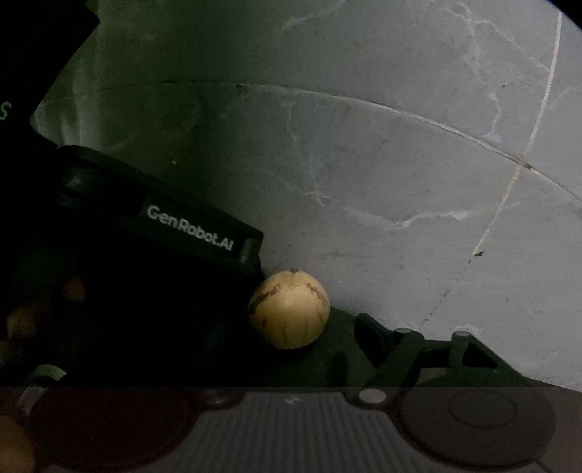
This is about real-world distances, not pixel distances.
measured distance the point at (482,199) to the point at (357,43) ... 78 millimeters
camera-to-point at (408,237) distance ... 115 millimeters
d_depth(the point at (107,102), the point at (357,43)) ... 75 millimeters
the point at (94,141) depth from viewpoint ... 186 millimeters
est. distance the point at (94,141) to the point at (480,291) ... 314 millimeters
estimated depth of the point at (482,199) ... 87 millimeters
